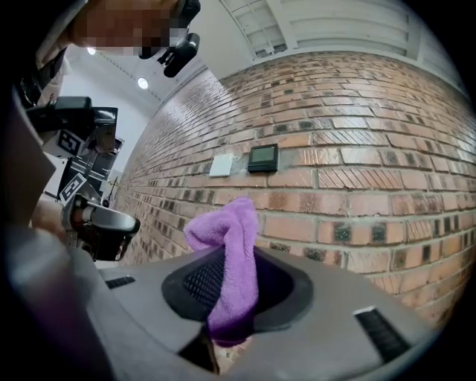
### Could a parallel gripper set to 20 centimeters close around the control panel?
yes

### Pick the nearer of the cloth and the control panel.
the cloth

